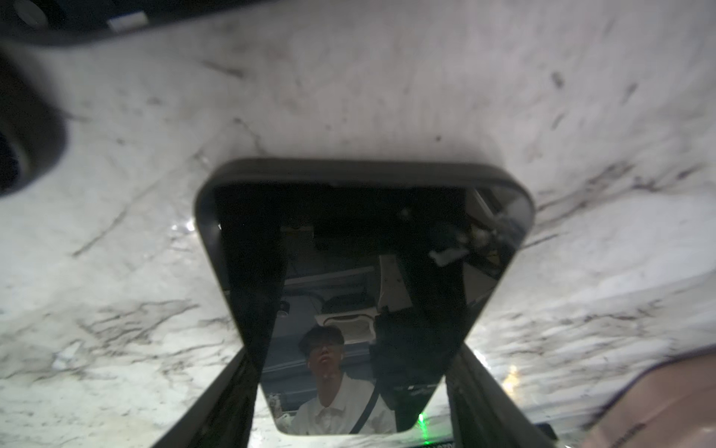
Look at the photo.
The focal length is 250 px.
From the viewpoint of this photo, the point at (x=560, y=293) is 9.1 cm away.
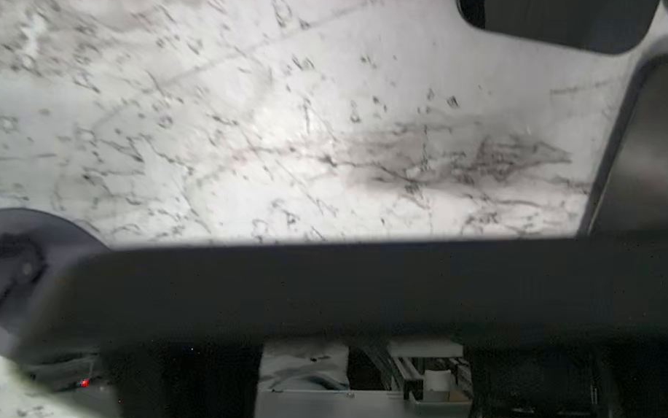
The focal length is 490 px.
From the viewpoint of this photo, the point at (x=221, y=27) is 17.5 cm away.
